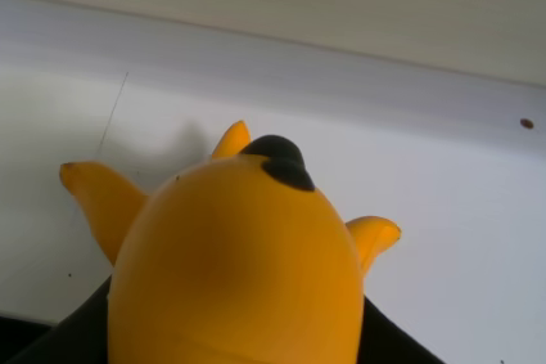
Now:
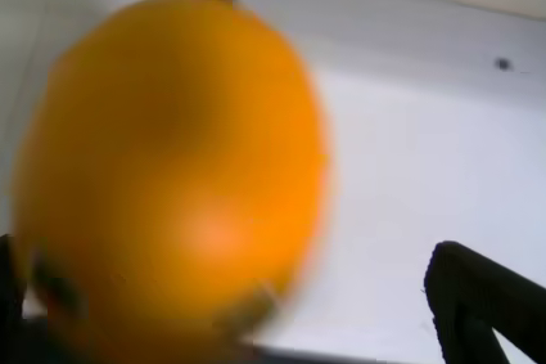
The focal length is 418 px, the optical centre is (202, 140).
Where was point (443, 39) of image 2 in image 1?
[467, 104]
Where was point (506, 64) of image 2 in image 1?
[528, 124]
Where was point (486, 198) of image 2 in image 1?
[535, 241]
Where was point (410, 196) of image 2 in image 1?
[461, 237]
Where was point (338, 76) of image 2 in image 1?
[378, 133]
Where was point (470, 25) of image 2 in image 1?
[489, 93]
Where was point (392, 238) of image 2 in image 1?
[450, 276]
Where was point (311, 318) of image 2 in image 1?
hidden
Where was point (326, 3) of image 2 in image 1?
[360, 76]
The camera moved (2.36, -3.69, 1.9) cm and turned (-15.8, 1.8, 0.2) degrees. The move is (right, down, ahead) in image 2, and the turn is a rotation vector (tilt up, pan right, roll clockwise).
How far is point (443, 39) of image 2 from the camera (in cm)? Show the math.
In image 1: (467, 104)
Lens distortion: small
With the camera's turn undone = (467, 104) rotated by (15.8, -1.8, -0.2) degrees = (465, -17)
Parallax in y = -17 - 39 = -56 px
Pixels from centre = -17 - 140 = -157 px
Depth = (focal length · move down - pixels from centre · move ahead) / parallax = (418 · (-3.69) - (-157) · 1.9) / (-56) = (-1542.42 - (-298.3)) / (-56) = -1244.12 / (-56) = 22.2 cm
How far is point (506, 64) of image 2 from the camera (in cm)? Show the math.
In image 1: (528, 124)
Lens distortion: small
With the camera's turn undone = (528, 124) rotated by (15.8, -1.8, -0.2) degrees = (523, 5)
Parallax in y = 5 - 64 = -59 px
Pixels from centre = 5 - 140 = -135 px
Depth = (focal length · move down - pixels from centre · move ahead) / parallax = (418 · (-3.69) - (-135) · 1.9) / (-59) = (-1542.42 - (-256.5)) / (-59) = -1285.92 / (-59) = 21.8 cm
